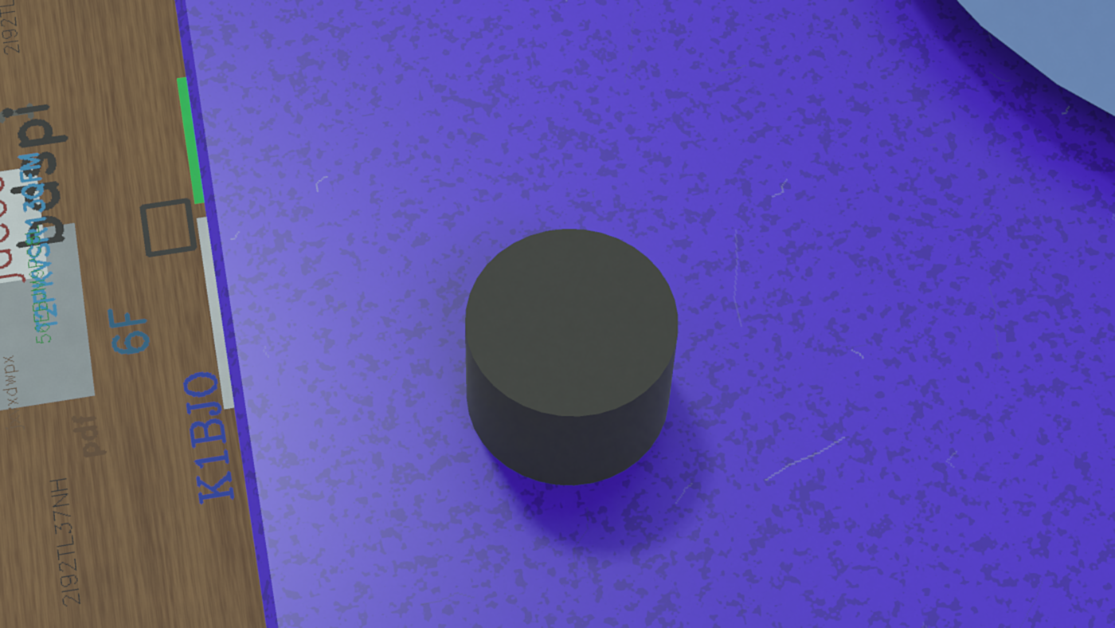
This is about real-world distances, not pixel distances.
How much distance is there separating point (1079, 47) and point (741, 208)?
0.07 meters

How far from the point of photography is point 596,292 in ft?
1.42

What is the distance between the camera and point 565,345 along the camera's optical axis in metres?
0.43

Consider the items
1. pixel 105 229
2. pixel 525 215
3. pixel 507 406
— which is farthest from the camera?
pixel 105 229

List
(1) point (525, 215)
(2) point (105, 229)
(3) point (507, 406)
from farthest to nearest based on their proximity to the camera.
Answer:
(2) point (105, 229) > (1) point (525, 215) > (3) point (507, 406)

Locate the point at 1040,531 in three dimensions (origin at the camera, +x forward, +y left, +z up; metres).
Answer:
(0.442, -0.082, -0.037)

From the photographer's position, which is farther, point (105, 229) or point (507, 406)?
point (105, 229)

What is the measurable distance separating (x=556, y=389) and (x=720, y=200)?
2.60 inches

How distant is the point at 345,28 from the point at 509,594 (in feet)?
0.39

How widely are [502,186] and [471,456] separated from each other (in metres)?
0.05

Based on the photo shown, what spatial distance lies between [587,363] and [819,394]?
50mm

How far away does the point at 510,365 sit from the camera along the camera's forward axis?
42.6 cm

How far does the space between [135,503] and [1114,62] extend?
3.503 feet

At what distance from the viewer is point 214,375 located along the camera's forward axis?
1.51 meters

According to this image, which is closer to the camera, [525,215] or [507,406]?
[507,406]

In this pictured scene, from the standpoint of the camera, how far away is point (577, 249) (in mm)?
437

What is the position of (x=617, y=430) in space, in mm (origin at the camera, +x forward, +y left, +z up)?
(430, -10, -19)

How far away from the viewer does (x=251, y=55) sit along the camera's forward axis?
486mm

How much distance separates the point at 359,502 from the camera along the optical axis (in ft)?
1.45

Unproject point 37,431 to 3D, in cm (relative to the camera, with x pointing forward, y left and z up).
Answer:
(149.4, 29.8, -6.7)

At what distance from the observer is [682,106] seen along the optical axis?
0.48 m

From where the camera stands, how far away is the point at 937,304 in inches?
18.24
